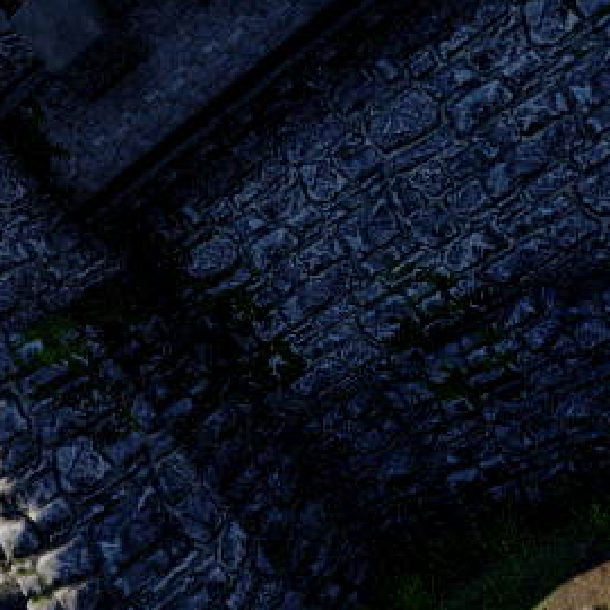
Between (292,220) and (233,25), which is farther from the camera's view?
(292,220)

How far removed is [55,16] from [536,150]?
27.8 ft

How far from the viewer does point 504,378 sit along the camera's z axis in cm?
1307

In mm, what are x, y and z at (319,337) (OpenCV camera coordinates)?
(393, 566, 14914)

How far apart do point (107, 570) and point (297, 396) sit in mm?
4971

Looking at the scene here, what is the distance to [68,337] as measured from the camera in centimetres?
1325

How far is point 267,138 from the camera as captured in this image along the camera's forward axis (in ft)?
43.3

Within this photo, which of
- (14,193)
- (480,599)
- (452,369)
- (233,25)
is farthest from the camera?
(14,193)

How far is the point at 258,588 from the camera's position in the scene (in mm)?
12708

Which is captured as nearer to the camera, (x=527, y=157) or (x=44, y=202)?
(x=527, y=157)

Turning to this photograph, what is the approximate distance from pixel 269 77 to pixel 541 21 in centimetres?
470

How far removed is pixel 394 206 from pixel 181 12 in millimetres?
4950

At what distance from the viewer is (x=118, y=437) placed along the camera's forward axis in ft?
41.9

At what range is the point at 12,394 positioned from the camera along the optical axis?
12.7 meters

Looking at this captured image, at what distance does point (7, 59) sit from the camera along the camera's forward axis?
15.8 meters

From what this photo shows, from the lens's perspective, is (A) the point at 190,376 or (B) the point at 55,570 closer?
(B) the point at 55,570

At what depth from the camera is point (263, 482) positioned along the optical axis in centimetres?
1489

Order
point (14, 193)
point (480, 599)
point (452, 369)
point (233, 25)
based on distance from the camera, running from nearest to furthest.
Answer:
point (480, 599) < point (233, 25) < point (452, 369) < point (14, 193)

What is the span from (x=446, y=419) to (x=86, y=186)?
26.9 feet

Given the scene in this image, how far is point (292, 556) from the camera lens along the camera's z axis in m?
14.2

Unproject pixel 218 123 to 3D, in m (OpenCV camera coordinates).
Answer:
(-1.49, -3.31, 13.13)

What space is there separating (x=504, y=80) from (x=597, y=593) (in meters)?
7.63

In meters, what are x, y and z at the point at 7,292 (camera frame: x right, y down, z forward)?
(-4.94, -0.36, 13.81)
